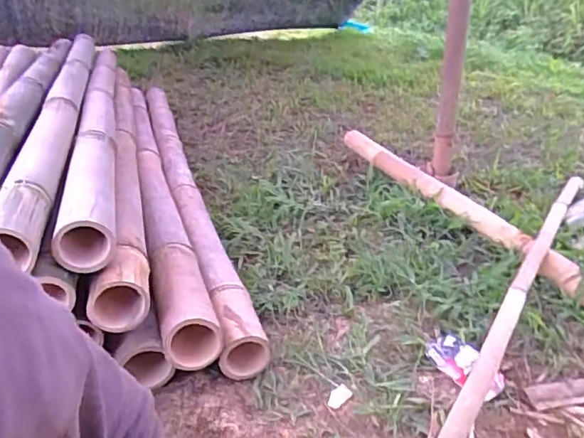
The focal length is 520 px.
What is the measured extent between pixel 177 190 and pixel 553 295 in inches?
33.79

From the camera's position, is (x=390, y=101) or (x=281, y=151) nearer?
(x=281, y=151)

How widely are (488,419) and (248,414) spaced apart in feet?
1.120

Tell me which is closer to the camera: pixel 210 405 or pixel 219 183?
pixel 210 405

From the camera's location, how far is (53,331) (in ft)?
0.817

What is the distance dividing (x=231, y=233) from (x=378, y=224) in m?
0.356

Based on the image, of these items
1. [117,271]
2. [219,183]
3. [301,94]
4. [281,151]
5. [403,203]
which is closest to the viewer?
[117,271]

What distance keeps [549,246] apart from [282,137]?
44.43 inches

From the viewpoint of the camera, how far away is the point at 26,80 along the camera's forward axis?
1.322 m

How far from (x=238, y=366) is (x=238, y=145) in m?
1.222

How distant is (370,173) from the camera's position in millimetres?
1504

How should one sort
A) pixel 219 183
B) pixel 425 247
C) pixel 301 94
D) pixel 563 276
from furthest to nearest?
pixel 301 94, pixel 219 183, pixel 425 247, pixel 563 276

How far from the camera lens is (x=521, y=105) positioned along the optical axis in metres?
2.678

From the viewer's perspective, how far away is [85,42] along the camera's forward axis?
6.921 ft

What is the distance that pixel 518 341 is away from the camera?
88.1 centimetres

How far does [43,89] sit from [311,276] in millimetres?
826

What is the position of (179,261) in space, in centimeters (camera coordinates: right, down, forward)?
(-18.6, 7.0, 86.7)

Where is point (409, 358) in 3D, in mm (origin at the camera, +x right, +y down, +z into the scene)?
(190, 225, 844)

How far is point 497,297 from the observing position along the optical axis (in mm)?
948

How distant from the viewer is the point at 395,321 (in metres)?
0.951

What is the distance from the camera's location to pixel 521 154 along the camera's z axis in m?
1.845

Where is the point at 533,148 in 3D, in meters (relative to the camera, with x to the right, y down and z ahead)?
(0.879, -0.258, 1.896)

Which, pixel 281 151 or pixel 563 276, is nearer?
pixel 563 276
